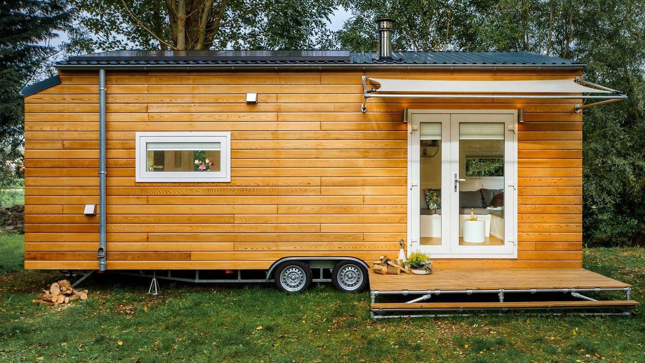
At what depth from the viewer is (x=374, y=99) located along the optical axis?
559 centimetres

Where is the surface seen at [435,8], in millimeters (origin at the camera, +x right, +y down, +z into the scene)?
(3466, -5295, 14234)

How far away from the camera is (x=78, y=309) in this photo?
509 cm

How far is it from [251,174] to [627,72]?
345 inches

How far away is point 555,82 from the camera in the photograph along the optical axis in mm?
5285

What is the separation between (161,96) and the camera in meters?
5.57

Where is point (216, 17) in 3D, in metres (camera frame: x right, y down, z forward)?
(-2.73, -4.25, 12.00)

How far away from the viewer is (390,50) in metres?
6.14

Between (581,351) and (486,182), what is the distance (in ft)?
7.39

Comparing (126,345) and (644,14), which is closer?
(126,345)

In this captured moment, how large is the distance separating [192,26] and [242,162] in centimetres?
734

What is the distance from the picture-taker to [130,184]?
218 inches

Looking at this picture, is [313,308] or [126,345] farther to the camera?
[313,308]

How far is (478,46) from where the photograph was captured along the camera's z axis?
1261 centimetres

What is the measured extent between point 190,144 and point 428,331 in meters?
3.40

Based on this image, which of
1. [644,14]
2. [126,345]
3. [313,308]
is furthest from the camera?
[644,14]

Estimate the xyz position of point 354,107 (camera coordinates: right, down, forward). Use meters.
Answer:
(0.39, -0.89, 5.57)

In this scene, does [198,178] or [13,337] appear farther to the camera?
[198,178]

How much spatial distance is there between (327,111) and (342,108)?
6.8 inches

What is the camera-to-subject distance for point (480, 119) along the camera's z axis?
5609 millimetres

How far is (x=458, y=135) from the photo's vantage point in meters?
5.61

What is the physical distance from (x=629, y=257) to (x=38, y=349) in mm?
9476

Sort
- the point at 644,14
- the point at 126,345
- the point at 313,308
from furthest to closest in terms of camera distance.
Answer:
the point at 644,14 → the point at 313,308 → the point at 126,345
